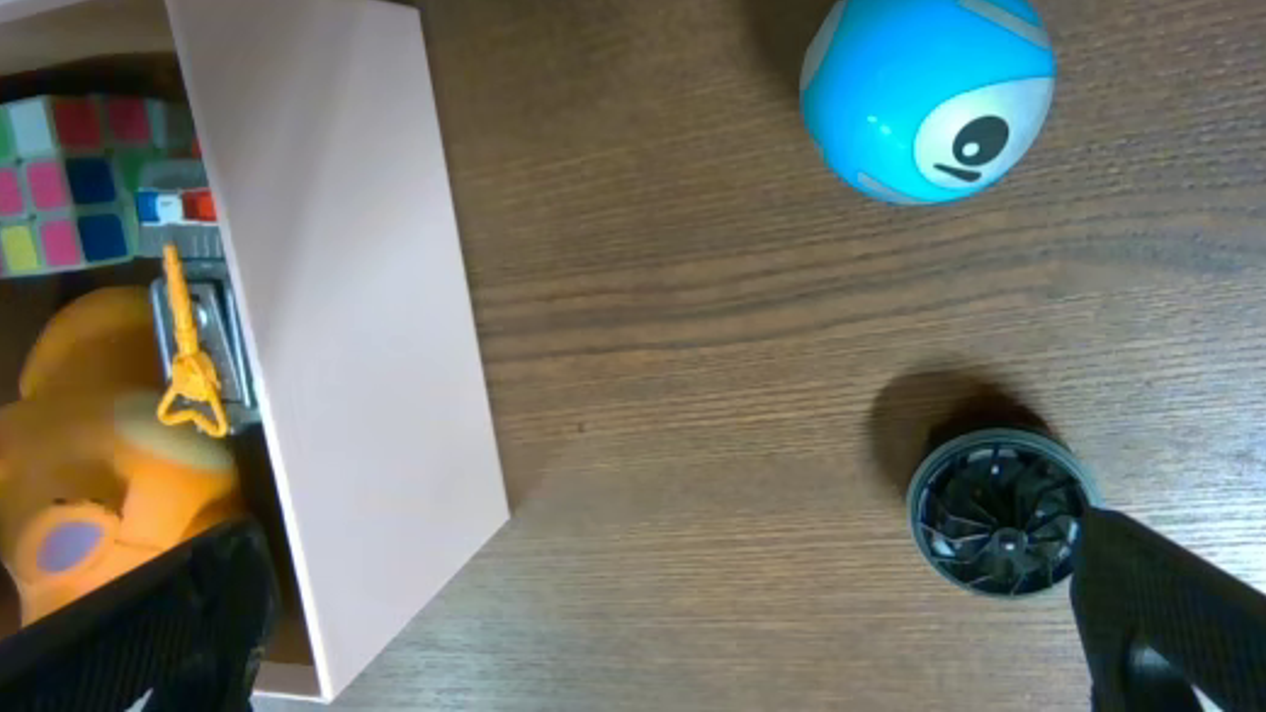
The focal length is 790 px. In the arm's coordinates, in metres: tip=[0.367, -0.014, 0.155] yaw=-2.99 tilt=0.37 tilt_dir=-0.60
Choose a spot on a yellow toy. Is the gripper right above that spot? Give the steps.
Yellow toy: at (115, 484)
Spot straight below the gripper: (796, 294)
Gap right in the picture ≈ -0.183 m
Gap up in the picture ≈ -0.051 m
Picture right, in the arm's axes = (cos(yaw), sin(yaw)) = (cos(-2.99), sin(-2.99)) = (-0.989, -0.151)
Picture up, in the arm's axes = (-sin(yaw), cos(yaw)) = (0.151, -0.989)
Move = gap right * picture right + gap up * picture up = -0.183 * (-0.989, -0.151) + (-0.051) * (0.151, -0.989) = (0.173, 0.078) m
Goal = tip + move = (0.367, -0.014) + (0.173, 0.078) = (0.540, 0.064) m
Distance to move = sqrt(0.173^2 + 0.078^2) = 0.190 m
Lined up (within 0.02 m)? 0.190 >= 0.02, so no
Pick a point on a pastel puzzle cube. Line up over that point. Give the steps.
Pastel puzzle cube: at (44, 156)
Spot straight below the gripper: (796, 294)
Gap right in the picture ≈ -0.235 m
Gap up in the picture ≈ 0.041 m
Picture right, in the arm's axes = (cos(yaw), sin(yaw)) = (cos(-2.99), sin(-2.99)) = (-0.989, -0.151)
Picture up, in the arm's axes = (-sin(yaw), cos(yaw)) = (0.151, -0.989)
Move = gap right * picture right + gap up * picture up = -0.235 * (-0.989, -0.151) + 0.041 * (0.151, -0.989) = (0.239, -0.005) m
Goal = tip + move = (0.367, -0.014) + (0.239, -0.005) = (0.606, -0.019) m
Distance to move = sqrt(0.239^2 + (-0.005)^2) = 0.239 m
Lined up before the move (within 0.02 m)? 0.239 >= 0.02, so no
